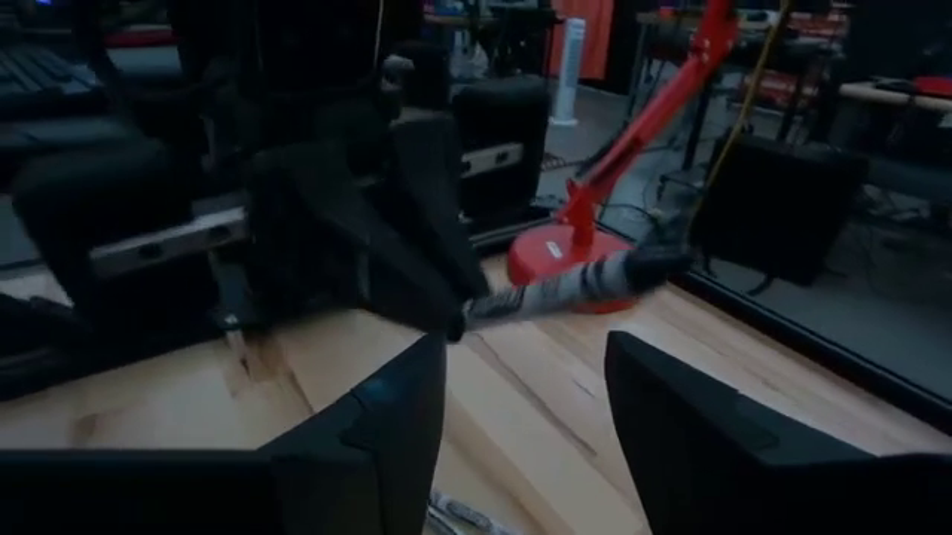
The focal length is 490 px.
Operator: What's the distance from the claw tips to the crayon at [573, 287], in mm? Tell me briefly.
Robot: Measured from the fingertips, the crayon at [573, 287] is 23 millimeters away.
